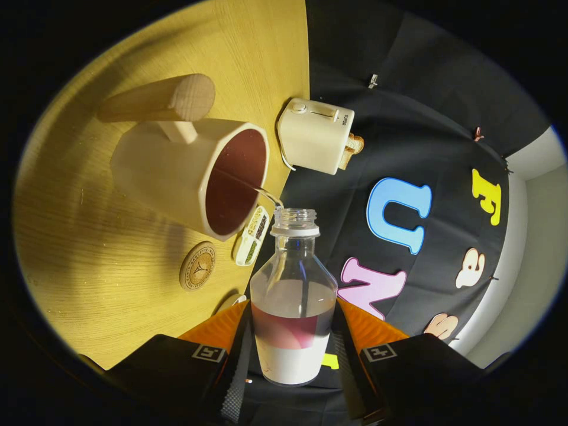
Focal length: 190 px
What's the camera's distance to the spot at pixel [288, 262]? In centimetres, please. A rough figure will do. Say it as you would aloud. Eleven centimetres.
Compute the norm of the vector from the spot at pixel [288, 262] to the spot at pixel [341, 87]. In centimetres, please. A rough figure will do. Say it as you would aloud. One hundred twelve centimetres.
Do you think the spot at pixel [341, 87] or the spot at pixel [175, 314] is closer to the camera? The spot at pixel [175, 314].
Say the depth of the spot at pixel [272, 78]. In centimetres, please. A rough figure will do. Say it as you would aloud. Thirty centimetres.
